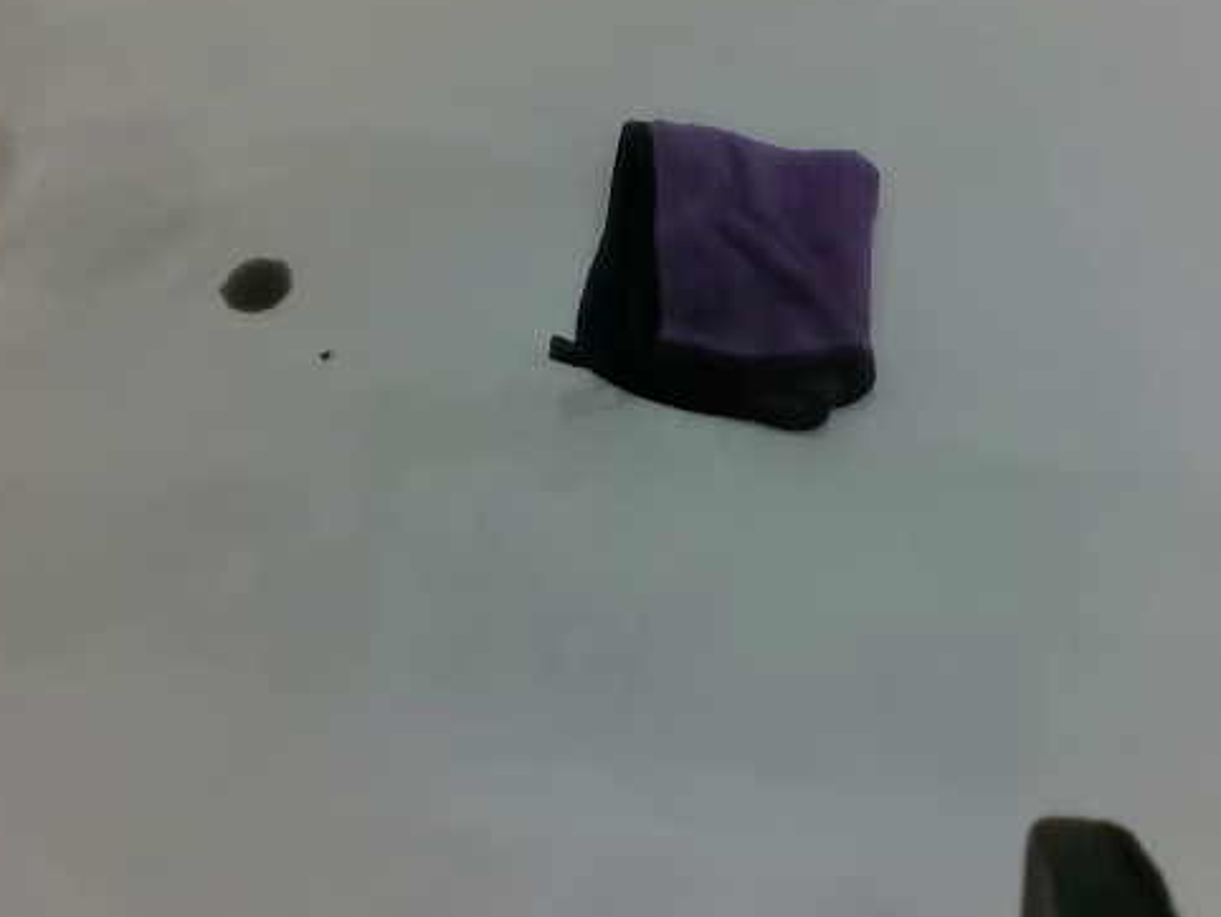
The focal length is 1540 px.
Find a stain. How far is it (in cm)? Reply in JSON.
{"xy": [257, 282], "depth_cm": 59.7}
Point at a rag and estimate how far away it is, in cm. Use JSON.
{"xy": [746, 277], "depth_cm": 58.5}
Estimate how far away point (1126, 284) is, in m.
0.599
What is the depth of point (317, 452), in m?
0.557
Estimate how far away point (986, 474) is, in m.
0.554
